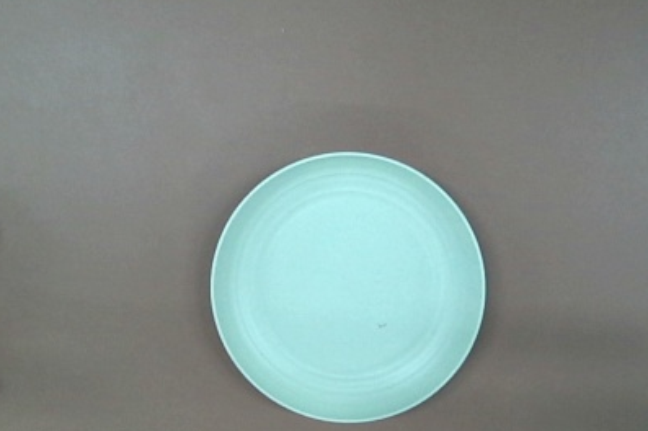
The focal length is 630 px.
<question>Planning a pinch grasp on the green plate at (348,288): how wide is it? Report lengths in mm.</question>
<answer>Close to 230 millimeters.</answer>
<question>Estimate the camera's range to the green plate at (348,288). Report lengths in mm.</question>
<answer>The depth is 545 millimeters.</answer>
